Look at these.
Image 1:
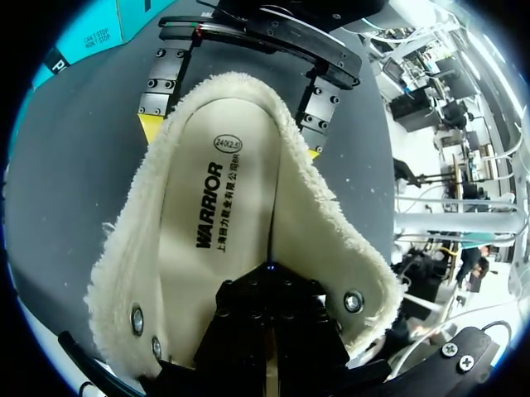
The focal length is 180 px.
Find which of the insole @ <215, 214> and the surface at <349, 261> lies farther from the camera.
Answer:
The insole @ <215, 214> is more distant.
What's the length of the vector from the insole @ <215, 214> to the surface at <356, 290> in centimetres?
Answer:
They're about 8.1 centimeters apart.
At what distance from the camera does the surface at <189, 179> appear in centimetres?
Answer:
About 8.9 centimeters.
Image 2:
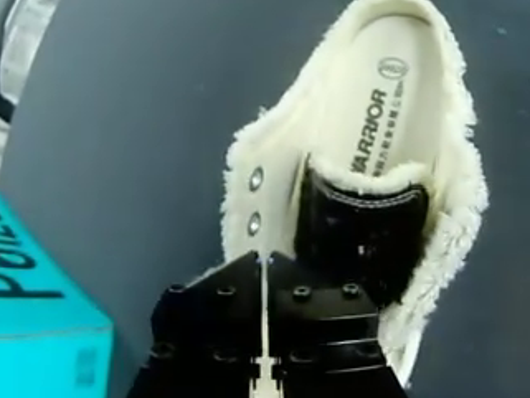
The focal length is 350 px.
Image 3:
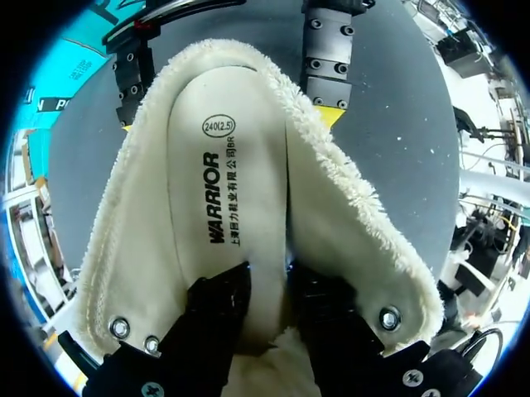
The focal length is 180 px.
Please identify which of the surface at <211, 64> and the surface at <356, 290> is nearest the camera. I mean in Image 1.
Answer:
It's the surface at <356, 290>.
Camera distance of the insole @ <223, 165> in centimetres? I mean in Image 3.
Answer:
Looks like 8.4 centimeters.
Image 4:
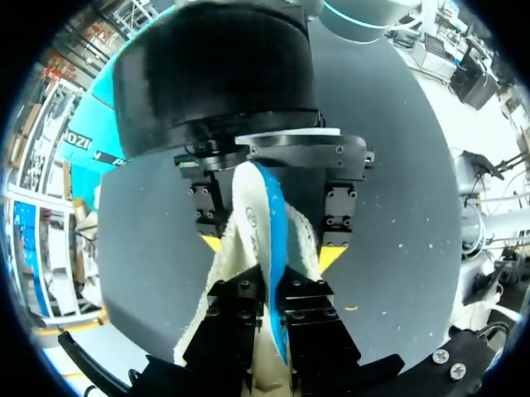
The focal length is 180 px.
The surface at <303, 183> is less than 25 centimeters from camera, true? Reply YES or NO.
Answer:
YES
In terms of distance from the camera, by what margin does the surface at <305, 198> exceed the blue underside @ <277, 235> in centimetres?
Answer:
My estimate is 7.4 centimeters.
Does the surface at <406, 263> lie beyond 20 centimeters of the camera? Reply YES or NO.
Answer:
NO
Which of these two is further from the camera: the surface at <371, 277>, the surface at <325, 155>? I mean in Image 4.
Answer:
The surface at <371, 277> is the farther one.
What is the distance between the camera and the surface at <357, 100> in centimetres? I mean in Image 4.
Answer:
About 16.5 centimeters from the camera.
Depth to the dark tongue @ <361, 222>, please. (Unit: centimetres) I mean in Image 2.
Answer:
The camera is 11.5 centimeters from the dark tongue @ <361, 222>.
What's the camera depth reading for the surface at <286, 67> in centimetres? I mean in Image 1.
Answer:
About 15.4 centimeters.
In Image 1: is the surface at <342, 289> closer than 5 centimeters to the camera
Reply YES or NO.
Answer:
NO
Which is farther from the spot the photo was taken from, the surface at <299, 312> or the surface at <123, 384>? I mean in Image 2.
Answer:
I think the surface at <123, 384>.
